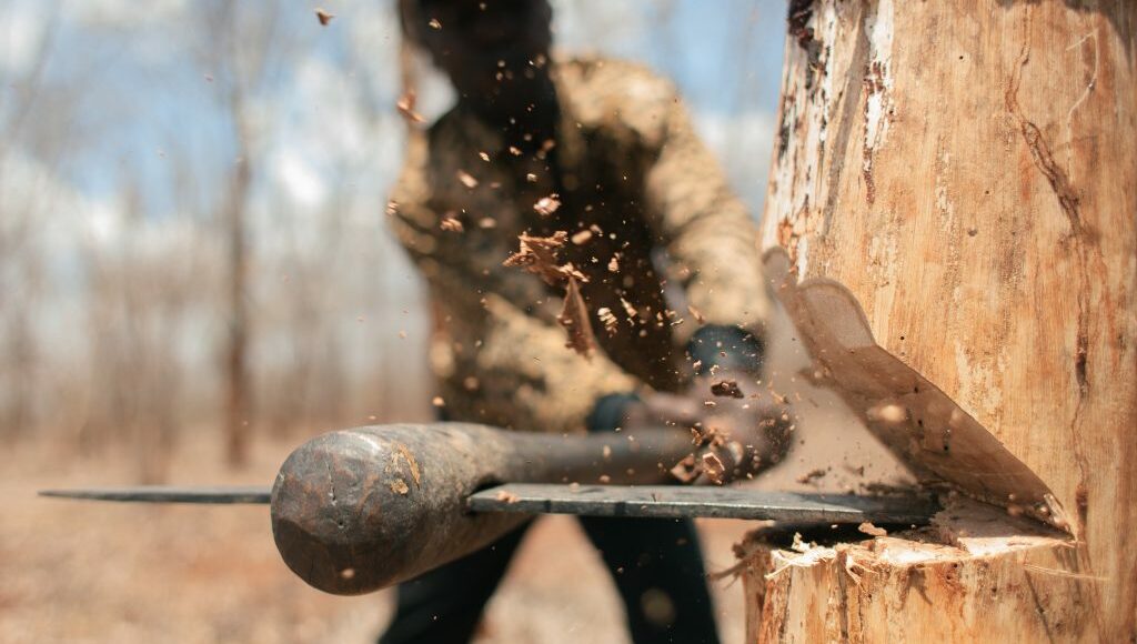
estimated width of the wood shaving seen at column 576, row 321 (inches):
0.4
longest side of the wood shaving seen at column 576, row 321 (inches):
1.2
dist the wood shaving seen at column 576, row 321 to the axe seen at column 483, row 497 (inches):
4.2
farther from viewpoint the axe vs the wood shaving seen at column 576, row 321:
wood shaving
